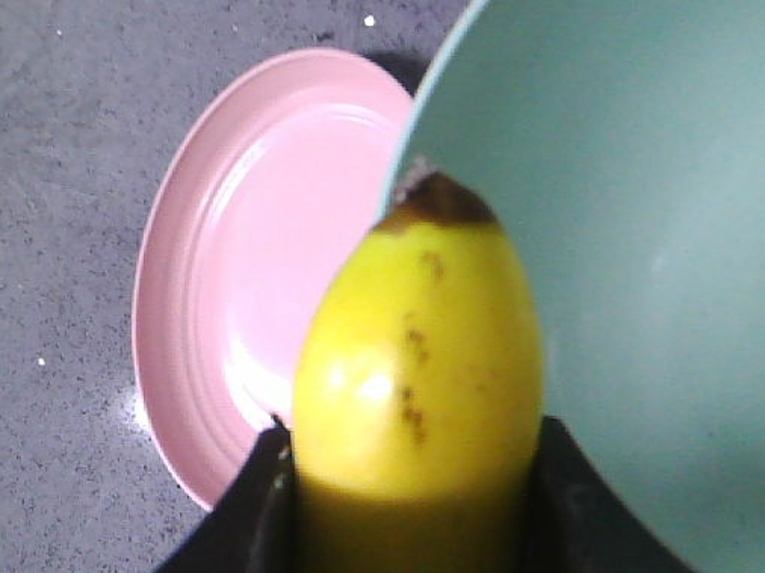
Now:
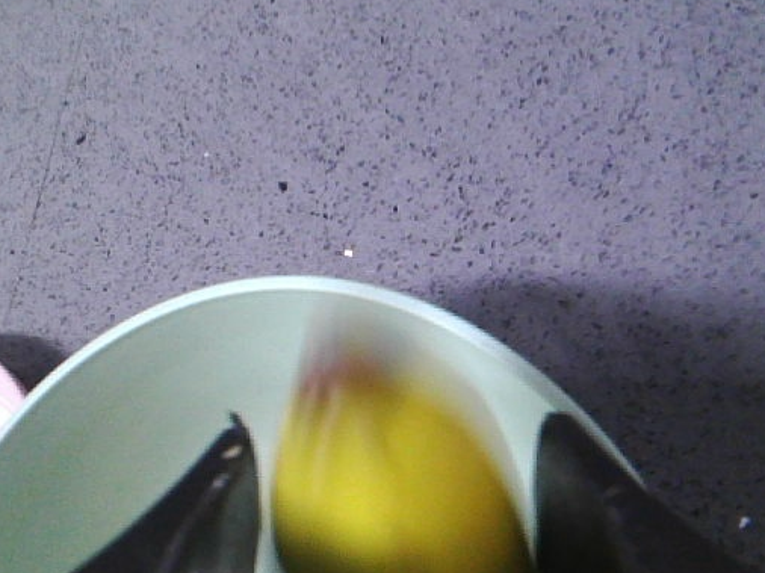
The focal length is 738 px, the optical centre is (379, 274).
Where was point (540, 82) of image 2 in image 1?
out of view
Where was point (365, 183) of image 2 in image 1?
out of view
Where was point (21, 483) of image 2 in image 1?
[461, 110]
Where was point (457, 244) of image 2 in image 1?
out of view
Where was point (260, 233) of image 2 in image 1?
out of view
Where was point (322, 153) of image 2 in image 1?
out of view
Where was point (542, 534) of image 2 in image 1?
on the gripper
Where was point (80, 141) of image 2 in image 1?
out of view
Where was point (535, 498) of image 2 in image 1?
on the gripper
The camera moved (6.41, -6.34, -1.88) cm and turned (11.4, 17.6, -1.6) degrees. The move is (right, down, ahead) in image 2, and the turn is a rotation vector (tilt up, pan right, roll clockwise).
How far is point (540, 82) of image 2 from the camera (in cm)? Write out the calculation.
In image 1: out of view, so can't triangulate
Depth by eye ≈ 28.4 cm
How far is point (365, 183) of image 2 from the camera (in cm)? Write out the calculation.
In image 1: out of view, so can't triangulate
Depth by eye ≈ 30.0 cm
